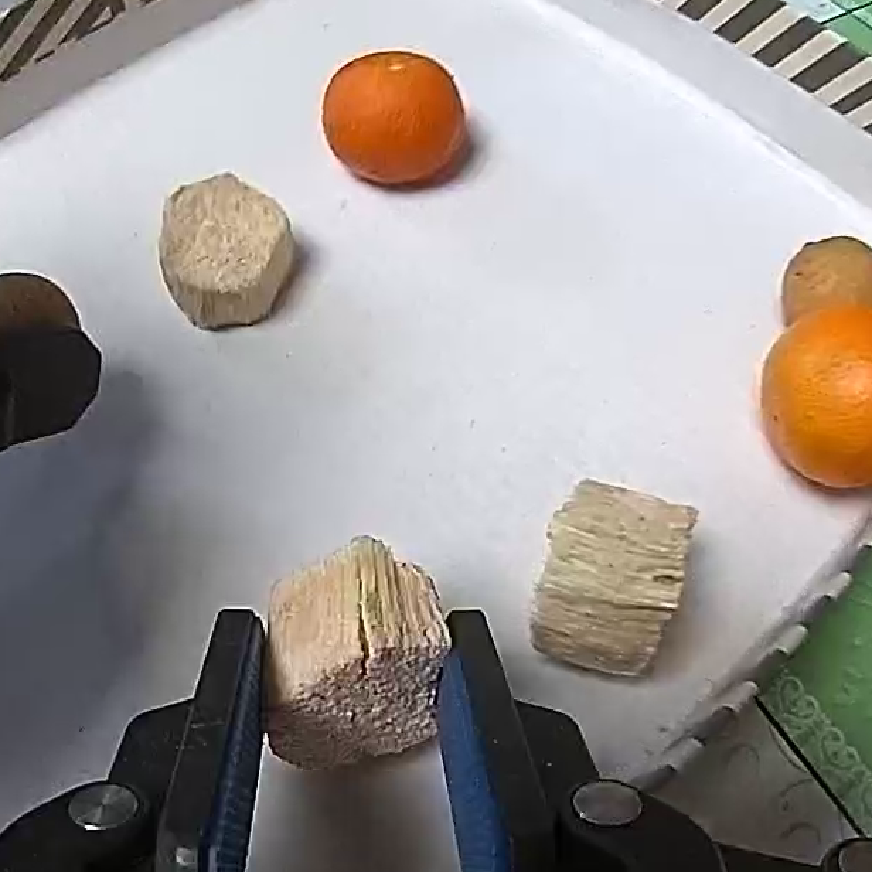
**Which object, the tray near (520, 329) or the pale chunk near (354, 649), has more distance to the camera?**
The tray.

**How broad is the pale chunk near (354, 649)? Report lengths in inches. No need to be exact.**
1in.

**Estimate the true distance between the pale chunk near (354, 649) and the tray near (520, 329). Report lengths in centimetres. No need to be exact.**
9cm.

